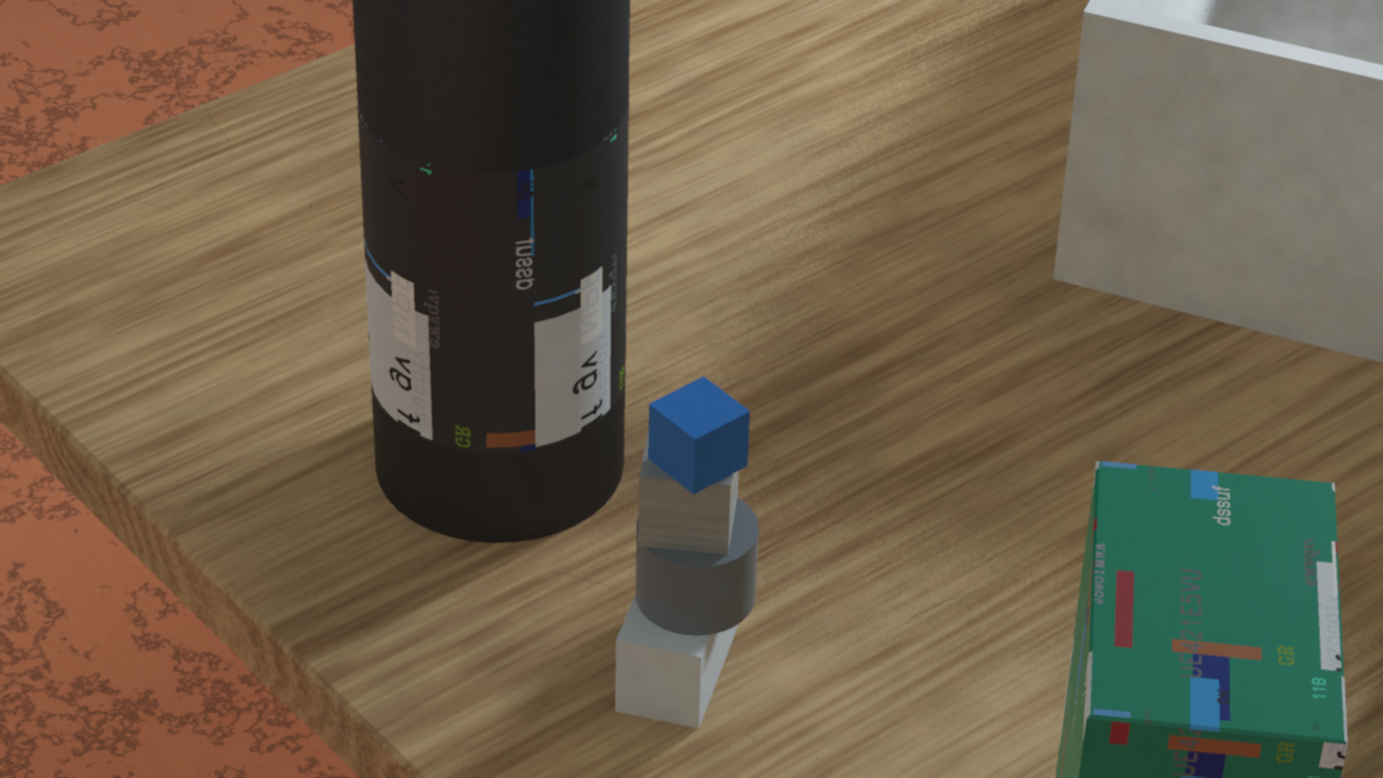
**Question:** Which is further off, point (1209, 164) or the cylinder near (700, 582)?
A: point (1209, 164)
B: the cylinder near (700, 582)
**Answer:** A

**Question:** Which is further off, point (381, 171) or point (1119, 765)?
A: point (381, 171)
B: point (1119, 765)
**Answer:** A

**Question:** Which is further off, the cube near (698, 434) or point (74, 775)?
A: the cube near (698, 434)
B: point (74, 775)
**Answer:** B

